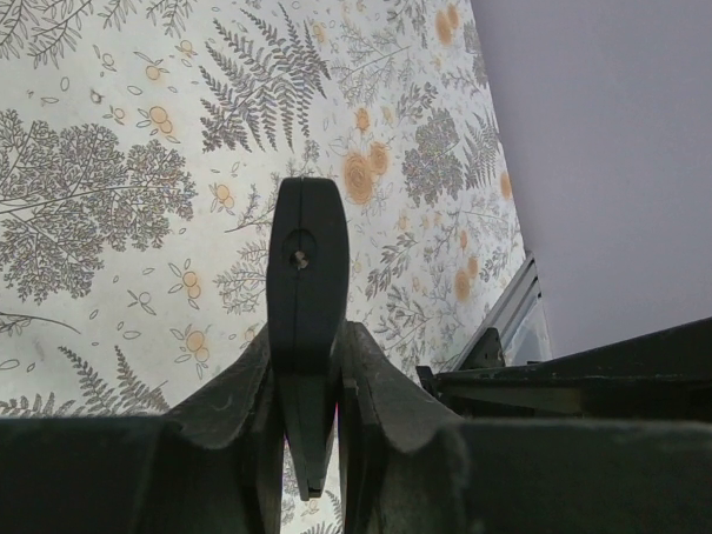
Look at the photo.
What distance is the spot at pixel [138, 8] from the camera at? About 27.7 centimeters.
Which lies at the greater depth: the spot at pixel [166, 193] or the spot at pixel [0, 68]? The spot at pixel [166, 193].
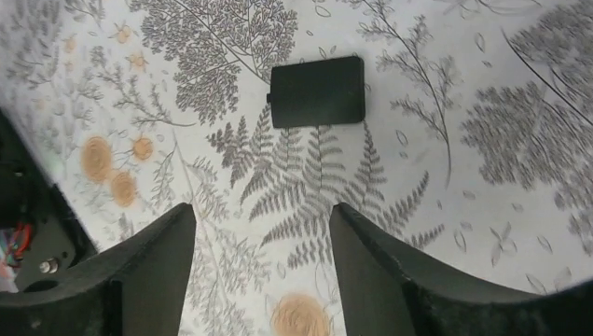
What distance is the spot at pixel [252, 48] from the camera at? About 25.9 centimeters.
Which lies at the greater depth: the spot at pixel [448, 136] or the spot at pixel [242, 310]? The spot at pixel [242, 310].
